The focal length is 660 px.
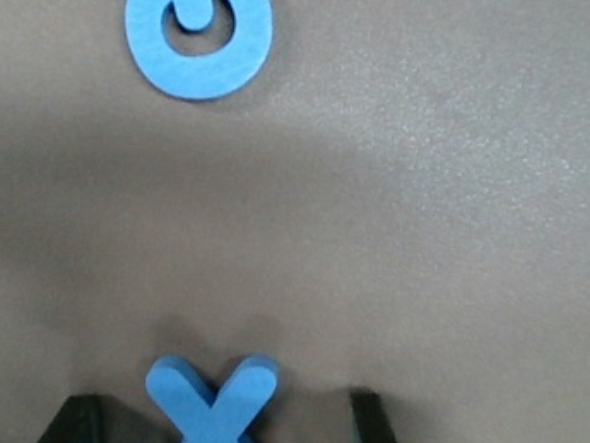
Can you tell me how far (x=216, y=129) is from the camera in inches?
5.78

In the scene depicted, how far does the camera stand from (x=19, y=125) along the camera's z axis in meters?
0.145

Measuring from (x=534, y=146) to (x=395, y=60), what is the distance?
0.037 metres

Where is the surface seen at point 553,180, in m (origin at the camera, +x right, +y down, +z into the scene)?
(0.058, -0.009, 0.151)

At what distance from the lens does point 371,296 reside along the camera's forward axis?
152 mm

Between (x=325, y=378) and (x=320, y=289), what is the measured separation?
0.021 metres

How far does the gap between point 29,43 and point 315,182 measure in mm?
71

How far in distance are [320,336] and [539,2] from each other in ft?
0.294

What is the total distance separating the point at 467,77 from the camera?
0.486 feet

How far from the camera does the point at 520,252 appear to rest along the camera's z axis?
15.3 cm

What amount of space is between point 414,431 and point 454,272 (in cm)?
3.8

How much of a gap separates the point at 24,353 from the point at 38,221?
30 mm

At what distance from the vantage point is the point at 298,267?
0.495 feet

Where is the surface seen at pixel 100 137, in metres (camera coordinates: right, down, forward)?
(-0.044, -0.019, 0.146)

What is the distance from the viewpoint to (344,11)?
14.5 cm

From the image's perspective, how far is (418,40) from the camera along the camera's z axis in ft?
0.482

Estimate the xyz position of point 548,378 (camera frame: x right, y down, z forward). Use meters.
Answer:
(0.058, 0.036, 0.156)

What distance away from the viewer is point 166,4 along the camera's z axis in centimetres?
13.7
